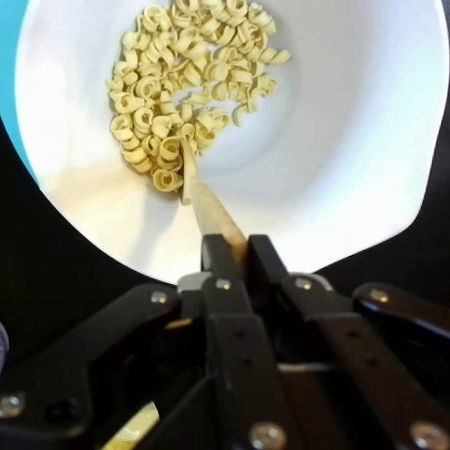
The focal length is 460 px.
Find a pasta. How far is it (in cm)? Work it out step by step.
Position in the image: (164, 127)
Opposite edges: (136, 26), (234, 123)
Size in the image = sqrt((234 - 136)**2 + (123 - 26)**2) = 138 px
True size ~ 12.6 cm
Distance = focal length * true size / size in the image = 460 * 12.6 / 138 = 42.0 cm
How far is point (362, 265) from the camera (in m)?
0.546
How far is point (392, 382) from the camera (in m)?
0.084
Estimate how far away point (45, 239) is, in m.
0.509
